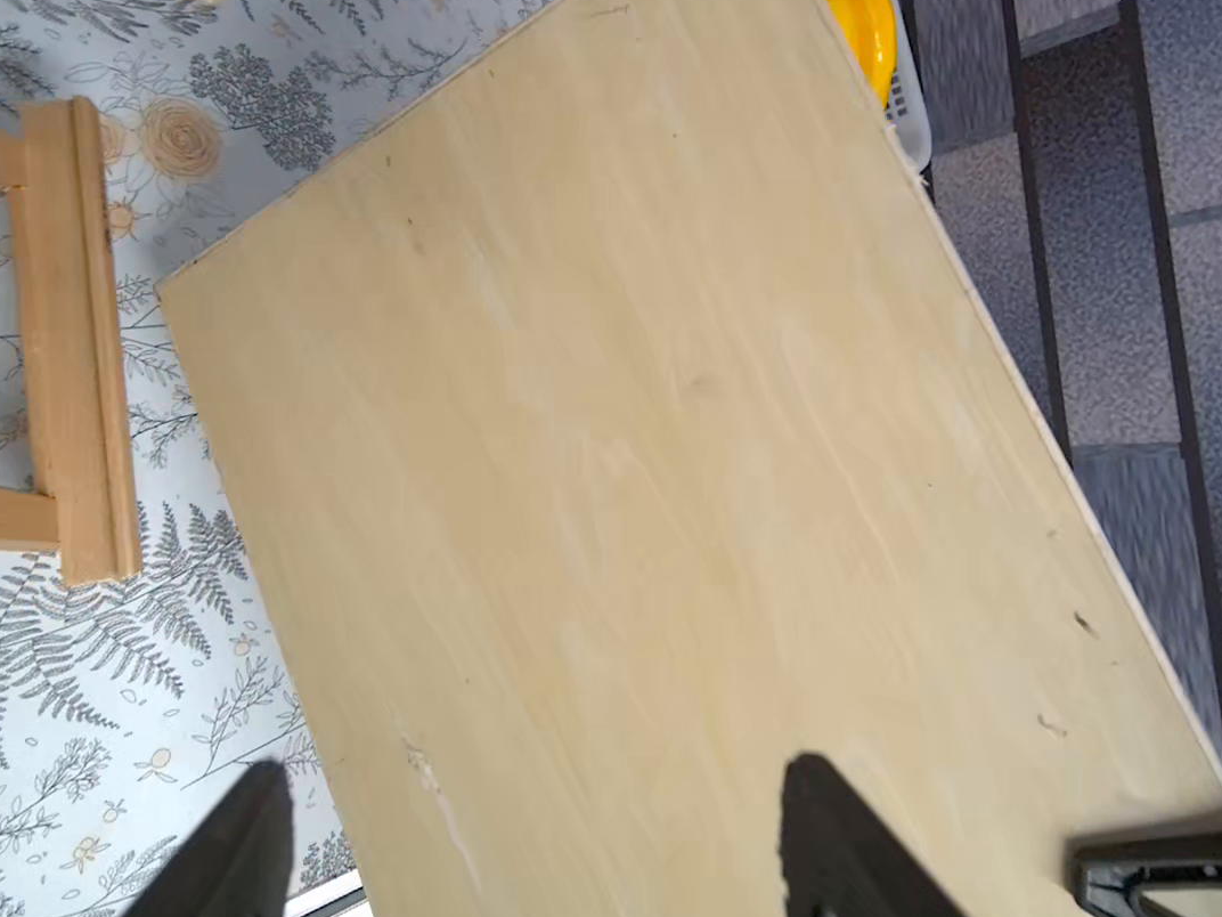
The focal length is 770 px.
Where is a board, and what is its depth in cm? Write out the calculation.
Position in the image: (658, 502)
Edge pixels: (334, 793), (1045, 429)
Size in the image = sqrt((1045 - 334)^2 + (793 - 429)^2) = 799 px
Physical size: about 29.2 cm
Distance = focal length * physical size / size in the image = 770 * 29.2 / 799 = 28.1 cm
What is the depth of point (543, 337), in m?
0.288
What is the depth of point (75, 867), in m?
0.345
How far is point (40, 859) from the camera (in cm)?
33.7
